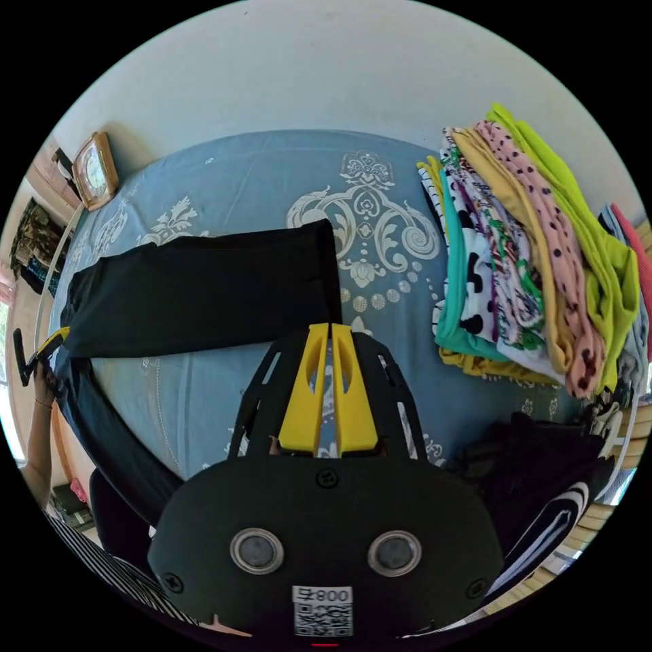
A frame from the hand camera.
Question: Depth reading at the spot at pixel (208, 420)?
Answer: 193 mm.

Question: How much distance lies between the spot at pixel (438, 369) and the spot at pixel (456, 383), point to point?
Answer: 33 mm.

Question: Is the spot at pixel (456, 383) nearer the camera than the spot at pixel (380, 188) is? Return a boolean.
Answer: True

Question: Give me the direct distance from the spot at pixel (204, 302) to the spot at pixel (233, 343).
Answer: 73 mm.

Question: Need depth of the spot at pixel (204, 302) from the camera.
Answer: 218 mm.

